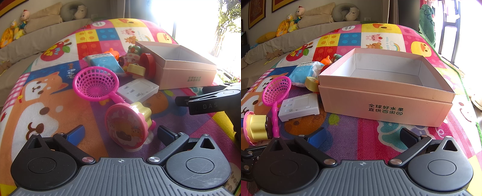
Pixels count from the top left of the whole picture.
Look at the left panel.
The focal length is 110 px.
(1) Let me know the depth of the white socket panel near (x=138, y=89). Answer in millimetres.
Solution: The camera is 201 mm from the white socket panel near (x=138, y=89).
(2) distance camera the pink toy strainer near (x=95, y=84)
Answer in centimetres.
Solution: I'd say 21.9 cm.
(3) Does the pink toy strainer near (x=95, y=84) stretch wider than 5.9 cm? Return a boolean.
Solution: true
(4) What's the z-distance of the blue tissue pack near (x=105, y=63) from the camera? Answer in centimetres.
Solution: About 23.8 cm from the camera.
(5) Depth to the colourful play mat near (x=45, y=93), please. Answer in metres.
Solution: Estimated at 0.221 m.
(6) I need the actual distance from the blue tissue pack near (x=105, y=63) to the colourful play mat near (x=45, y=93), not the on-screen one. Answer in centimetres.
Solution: Just about 15.9 cm.
